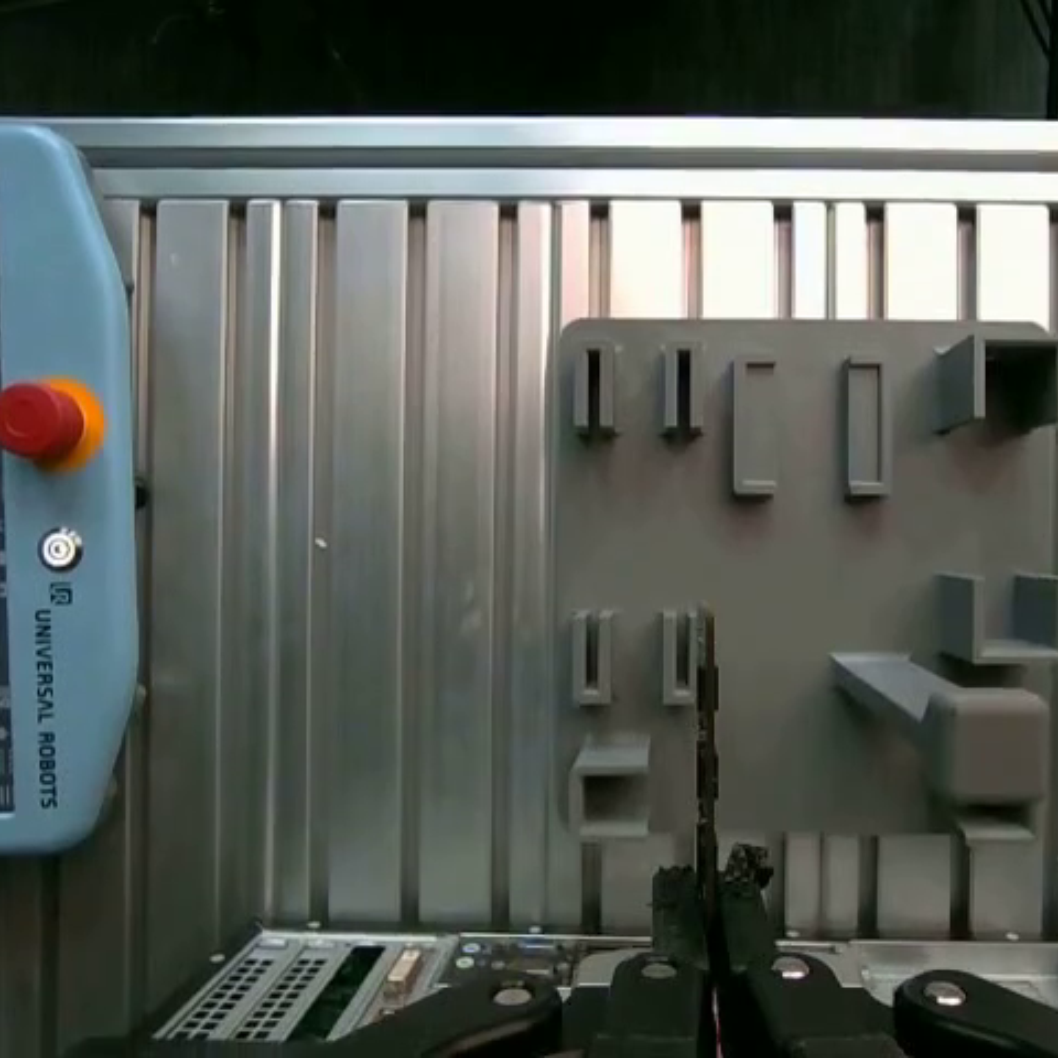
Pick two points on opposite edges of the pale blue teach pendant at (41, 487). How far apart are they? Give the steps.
Real span: about 28.7 cm
Edge pixels: (41, 128), (41, 851)
Span in pixels = 851 - 128 = 723 px
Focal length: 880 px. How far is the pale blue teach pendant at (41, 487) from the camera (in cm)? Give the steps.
Depth = focal length * real span / span in pixels = 880 * 28.7 / 723 = 34.9 cm
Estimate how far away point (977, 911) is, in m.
0.372
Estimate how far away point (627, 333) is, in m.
0.367
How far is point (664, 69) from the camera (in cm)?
119.4
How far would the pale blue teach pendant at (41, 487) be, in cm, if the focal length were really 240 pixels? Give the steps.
Depth = focal length * real span / span in pixels = 240 * 28.7 / 723 = 9.5 cm
